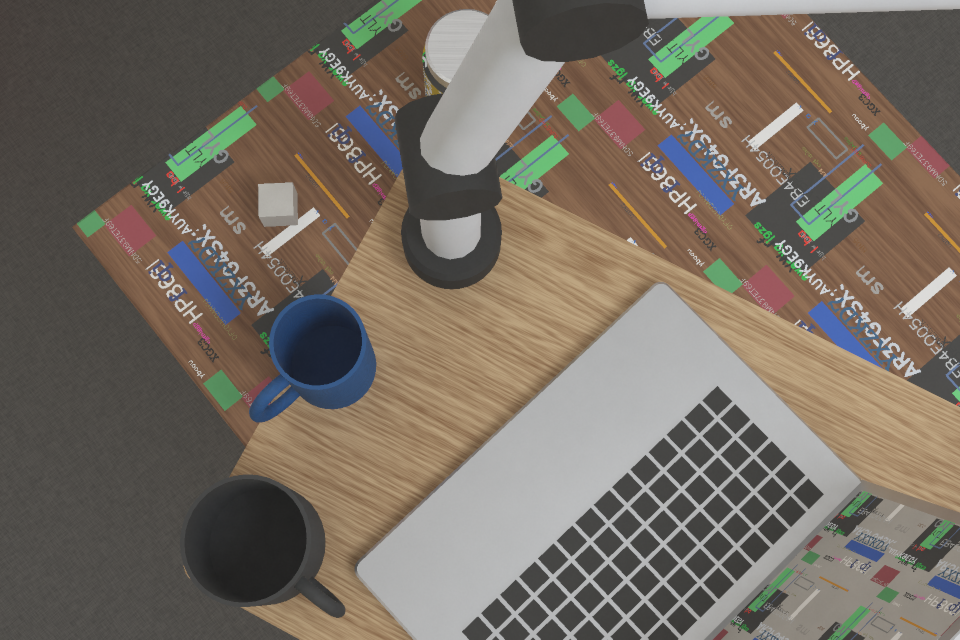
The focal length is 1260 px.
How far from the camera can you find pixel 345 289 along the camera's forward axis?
973 mm

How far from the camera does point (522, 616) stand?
0.910 meters

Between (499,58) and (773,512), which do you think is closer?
(499,58)

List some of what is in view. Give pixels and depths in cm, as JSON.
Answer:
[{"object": "mug", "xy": [255, 545], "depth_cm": 92.8}]

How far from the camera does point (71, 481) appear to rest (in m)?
1.712

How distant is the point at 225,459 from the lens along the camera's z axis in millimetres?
1720

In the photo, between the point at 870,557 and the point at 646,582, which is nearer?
the point at 870,557

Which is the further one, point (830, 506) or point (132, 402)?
point (132, 402)

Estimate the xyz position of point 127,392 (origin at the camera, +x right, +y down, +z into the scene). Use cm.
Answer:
(-48.7, 10.0, 173.8)

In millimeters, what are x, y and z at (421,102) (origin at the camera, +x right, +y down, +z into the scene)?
(-36, -133, 767)

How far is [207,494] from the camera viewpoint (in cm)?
85.4

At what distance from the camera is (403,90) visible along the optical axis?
1.008 metres

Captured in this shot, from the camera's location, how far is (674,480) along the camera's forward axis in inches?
36.71

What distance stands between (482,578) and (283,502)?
158mm

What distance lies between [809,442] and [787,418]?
0.94 inches

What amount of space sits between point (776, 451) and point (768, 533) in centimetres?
6.1

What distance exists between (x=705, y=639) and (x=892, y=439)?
0.210 meters

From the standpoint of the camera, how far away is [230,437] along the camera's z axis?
1.726 m
